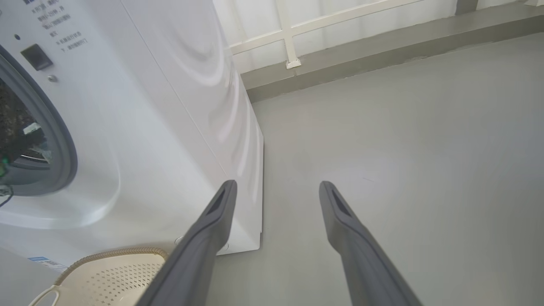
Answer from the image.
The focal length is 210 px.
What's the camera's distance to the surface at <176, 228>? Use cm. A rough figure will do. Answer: 39 cm
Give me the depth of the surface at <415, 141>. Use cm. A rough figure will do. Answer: 59 cm
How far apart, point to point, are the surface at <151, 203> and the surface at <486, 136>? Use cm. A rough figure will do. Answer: 81 cm
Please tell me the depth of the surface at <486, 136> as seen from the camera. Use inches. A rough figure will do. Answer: 21 in
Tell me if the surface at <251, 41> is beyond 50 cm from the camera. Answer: Yep
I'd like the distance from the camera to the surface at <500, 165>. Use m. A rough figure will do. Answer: 0.46 m
